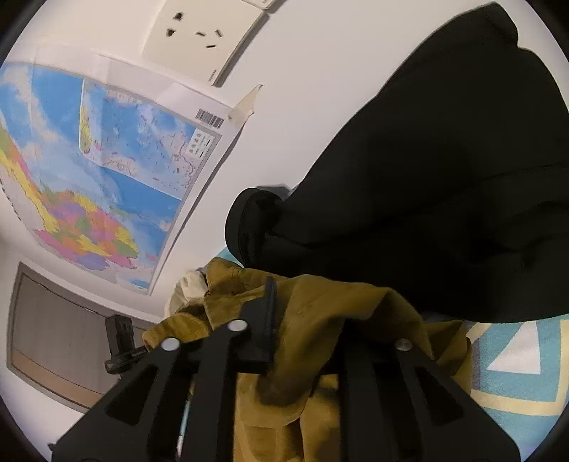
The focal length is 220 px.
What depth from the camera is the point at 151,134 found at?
0.666 ft

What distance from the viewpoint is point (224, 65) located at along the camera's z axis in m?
0.14

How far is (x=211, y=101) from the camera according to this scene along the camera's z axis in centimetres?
17.5

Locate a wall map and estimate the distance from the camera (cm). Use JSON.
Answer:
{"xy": [106, 160], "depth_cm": 22.4}

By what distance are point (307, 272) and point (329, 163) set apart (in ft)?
0.33

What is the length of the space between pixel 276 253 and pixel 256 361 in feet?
0.48

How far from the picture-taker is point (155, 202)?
303 mm

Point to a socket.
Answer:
[199,32]

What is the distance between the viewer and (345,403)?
48 mm

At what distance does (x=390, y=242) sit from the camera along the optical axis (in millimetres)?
140

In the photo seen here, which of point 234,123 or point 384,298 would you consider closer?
point 384,298

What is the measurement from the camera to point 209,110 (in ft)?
0.60

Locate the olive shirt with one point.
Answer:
(320, 320)

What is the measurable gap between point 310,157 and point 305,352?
0.21 metres

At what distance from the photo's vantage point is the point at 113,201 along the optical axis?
0.30 m

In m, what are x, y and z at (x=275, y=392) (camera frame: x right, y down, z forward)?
(-0.003, 0.061, 0.070)

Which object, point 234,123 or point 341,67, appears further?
point 234,123

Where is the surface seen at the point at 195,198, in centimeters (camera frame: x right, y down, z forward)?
(-12.5, -5.4, 29.4)

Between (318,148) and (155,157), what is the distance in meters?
0.20

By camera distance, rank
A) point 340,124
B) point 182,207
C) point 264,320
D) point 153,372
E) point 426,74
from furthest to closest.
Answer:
point 182,207, point 340,124, point 426,74, point 264,320, point 153,372

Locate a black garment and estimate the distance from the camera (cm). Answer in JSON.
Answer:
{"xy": [426, 177], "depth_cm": 12.2}
